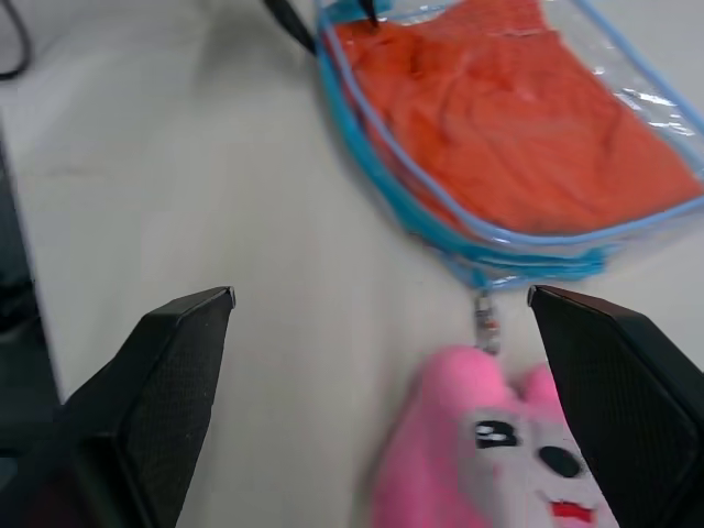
- What's the as-the-crow-flies distance from the spot at [593, 135] to the spot at [433, 21]? (Unit: cm) No need to be exact.
- 14 cm
- Is it more than 20 cm from the camera to the spot at [653, 173]?
- yes
- closer to camera: the spot at [370, 377] or the spot at [184, 444]?
- the spot at [184, 444]
- Estimate the distance between the camera and the spot at [433, 21]. (Unit: cm) No need to be exact.
- 32 cm
- Find the distance between the spot at [370, 377] and the spot at [349, 22]. (Unit: cm) No need to be exact.
- 25 cm
